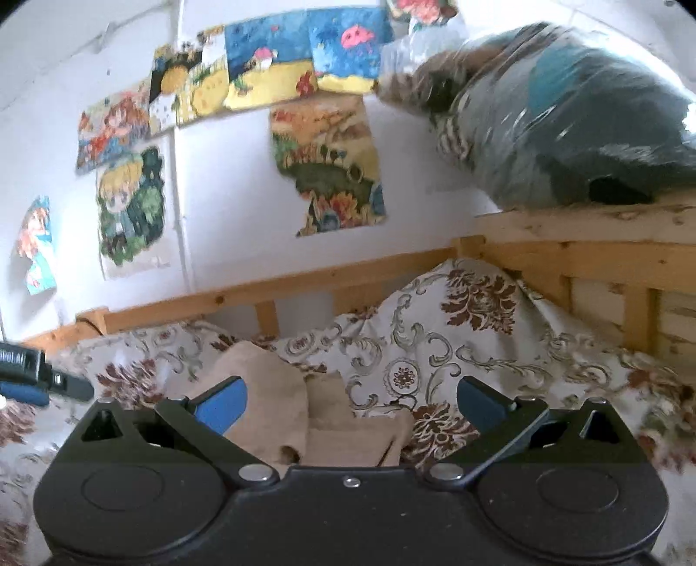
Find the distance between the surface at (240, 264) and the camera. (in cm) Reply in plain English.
The camera is separated from the surface at (240, 264) by 82.5 centimetres.

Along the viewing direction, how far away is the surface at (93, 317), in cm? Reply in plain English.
The estimated depth of the surface at (93, 317) from the camera is 71.5 centimetres.

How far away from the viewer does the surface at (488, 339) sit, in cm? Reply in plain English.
The distance from the camera to the surface at (488, 339) is 50.1 centimetres.

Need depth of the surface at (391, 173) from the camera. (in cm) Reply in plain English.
Along the camera's viewing axis, the surface at (391, 173) is 82.7 centimetres out.

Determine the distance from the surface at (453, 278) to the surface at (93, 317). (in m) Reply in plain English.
The distance separating the surface at (453, 278) and the surface at (93, 317) is roughly 0.957 metres.

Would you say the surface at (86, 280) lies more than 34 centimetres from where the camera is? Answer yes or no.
Yes.

